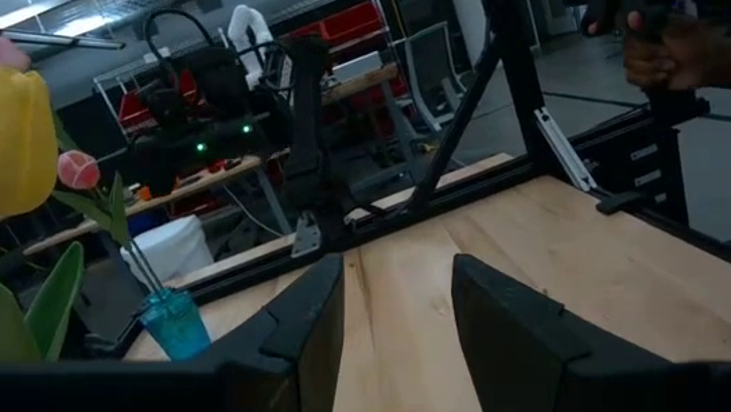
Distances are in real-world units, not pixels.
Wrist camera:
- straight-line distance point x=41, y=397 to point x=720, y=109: 11.4 ft.
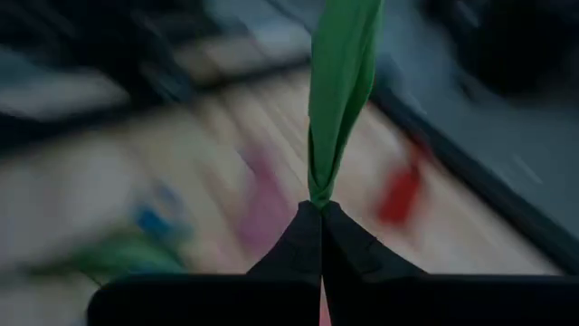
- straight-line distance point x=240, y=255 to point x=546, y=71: 7.1 ft.
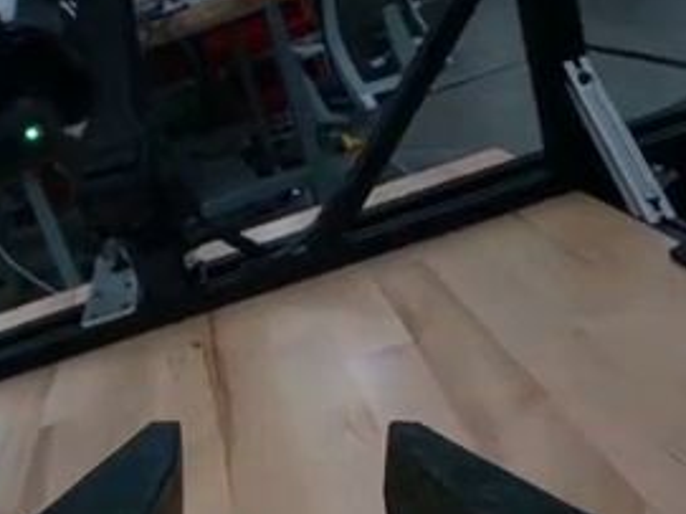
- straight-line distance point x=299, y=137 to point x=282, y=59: 1.0 ft.
